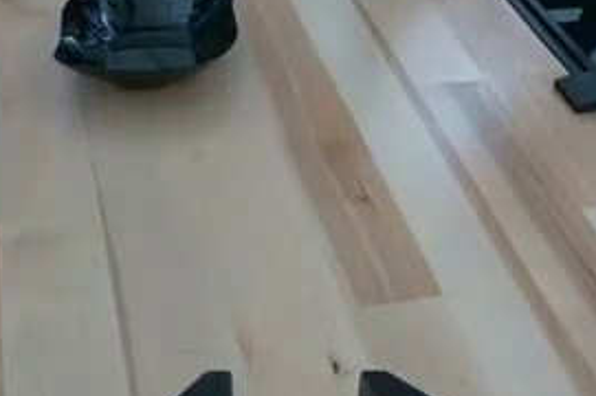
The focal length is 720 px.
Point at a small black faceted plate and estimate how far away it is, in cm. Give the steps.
Position in the image: (146, 25)
Edges: (62, 31), (236, 31)
Span in pixels = 236 - 62 = 174 px
Real span ≈ 9.0 cm
Depth = focal length × real span / span in pixels = 720 × 9.0 / 174 = 37.2 cm
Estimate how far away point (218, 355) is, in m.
0.270
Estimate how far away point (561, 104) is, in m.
0.389
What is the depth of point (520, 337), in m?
0.286
